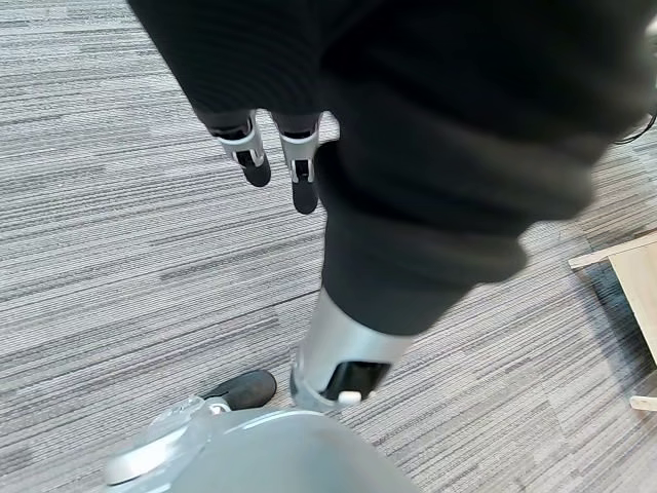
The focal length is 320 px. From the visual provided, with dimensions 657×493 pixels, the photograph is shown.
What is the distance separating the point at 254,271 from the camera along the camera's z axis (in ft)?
1.933

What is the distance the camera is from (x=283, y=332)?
0.579 metres

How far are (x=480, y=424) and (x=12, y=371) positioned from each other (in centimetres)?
79.7

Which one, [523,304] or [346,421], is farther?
[523,304]

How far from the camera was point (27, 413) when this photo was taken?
0.461 meters

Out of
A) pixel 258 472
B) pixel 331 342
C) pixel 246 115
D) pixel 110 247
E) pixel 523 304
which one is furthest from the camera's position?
pixel 523 304

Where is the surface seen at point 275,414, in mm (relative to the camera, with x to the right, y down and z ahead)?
(-34, 85, 184)

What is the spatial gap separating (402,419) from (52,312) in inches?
23.94

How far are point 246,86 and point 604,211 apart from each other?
118.3 cm

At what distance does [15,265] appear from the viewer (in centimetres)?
49.9

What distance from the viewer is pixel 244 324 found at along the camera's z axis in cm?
56.6

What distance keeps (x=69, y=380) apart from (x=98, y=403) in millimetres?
55

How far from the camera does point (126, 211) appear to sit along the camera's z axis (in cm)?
56.0

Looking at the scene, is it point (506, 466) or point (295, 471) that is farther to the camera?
point (506, 466)

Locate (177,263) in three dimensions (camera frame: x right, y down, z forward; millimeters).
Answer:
(-277, -3, 561)

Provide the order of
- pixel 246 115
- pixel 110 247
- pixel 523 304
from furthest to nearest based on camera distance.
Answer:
pixel 523 304 → pixel 110 247 → pixel 246 115

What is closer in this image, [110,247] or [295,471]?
[295,471]

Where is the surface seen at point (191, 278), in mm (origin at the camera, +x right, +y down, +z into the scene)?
(-252, 24, 561)

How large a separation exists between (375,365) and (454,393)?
0.636 m

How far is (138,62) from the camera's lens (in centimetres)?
61.9

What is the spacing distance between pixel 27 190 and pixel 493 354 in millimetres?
917

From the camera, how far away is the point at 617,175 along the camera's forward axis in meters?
1.003

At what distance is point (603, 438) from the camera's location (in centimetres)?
72.4
